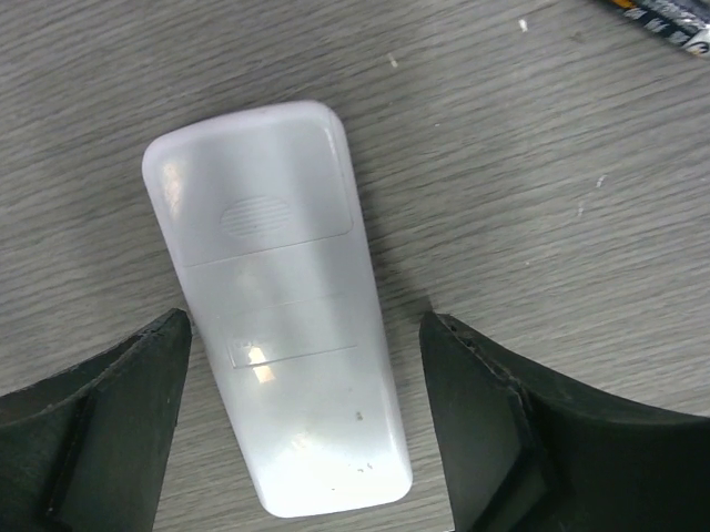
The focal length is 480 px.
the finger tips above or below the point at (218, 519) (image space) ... above
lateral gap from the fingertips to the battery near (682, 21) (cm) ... right: 9
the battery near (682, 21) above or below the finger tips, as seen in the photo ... above
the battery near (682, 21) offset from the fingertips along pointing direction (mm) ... 41
